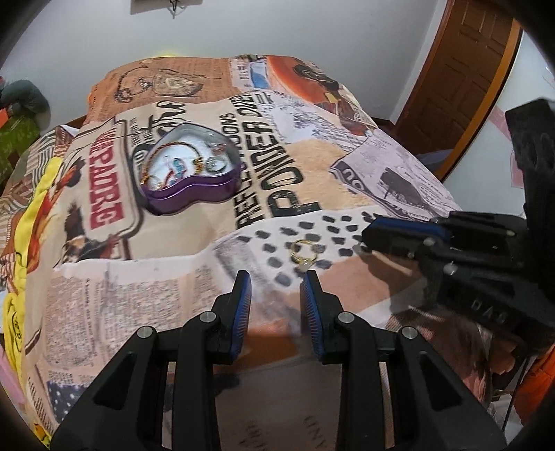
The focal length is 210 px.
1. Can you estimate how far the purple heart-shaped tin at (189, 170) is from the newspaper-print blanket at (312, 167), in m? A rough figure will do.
0.12 meters
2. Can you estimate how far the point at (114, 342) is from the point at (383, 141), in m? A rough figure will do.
0.45 meters
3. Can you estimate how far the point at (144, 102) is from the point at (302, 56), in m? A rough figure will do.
1.29 meters
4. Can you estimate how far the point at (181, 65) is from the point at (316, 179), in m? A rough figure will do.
0.61 meters
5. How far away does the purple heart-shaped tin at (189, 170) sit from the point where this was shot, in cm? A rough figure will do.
19 centimeters
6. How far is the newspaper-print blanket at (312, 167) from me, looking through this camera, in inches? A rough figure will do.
8 inches
